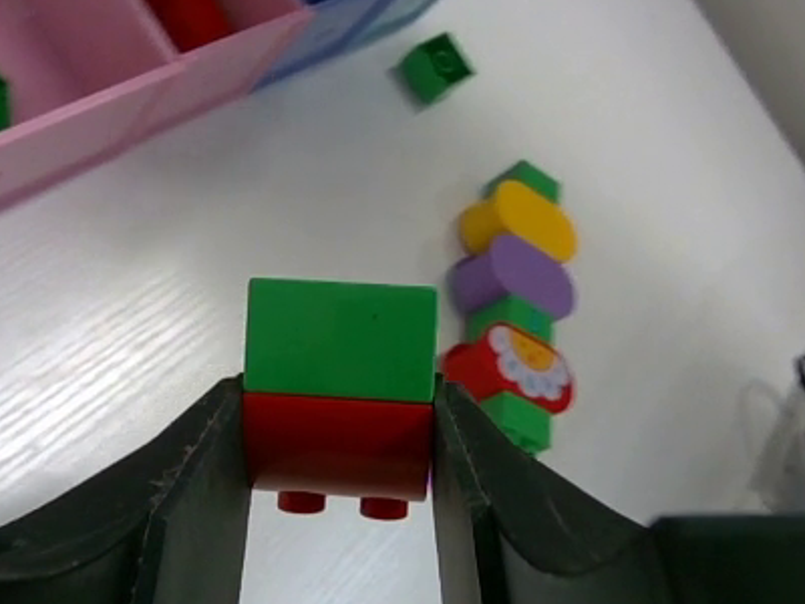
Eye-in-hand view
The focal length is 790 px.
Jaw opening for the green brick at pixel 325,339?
2 centimeters
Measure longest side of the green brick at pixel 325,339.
3 centimeters
